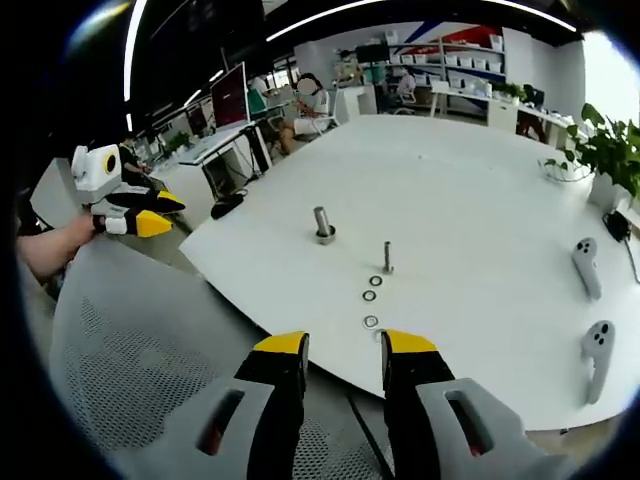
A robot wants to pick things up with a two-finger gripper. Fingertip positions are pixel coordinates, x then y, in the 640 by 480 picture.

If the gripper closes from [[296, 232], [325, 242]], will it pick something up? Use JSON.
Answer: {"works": false, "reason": "misses"}

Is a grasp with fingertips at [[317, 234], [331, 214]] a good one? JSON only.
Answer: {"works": true}

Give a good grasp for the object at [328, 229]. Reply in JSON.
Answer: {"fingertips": [[308, 220], [337, 228]]}

